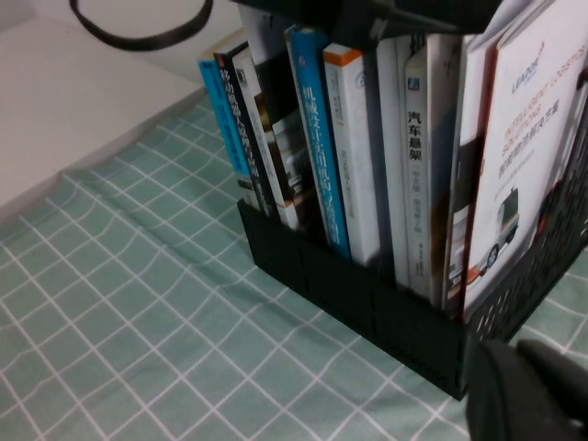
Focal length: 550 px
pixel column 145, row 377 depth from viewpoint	0.530 m.
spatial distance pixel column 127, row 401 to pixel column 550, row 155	0.414 m.
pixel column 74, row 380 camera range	0.543 m.
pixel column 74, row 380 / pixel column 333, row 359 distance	0.252 m.
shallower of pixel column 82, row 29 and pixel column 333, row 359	Pixel column 333, row 359.
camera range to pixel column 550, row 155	0.407 m.
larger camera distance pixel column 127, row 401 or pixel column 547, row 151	Pixel column 127, row 401.
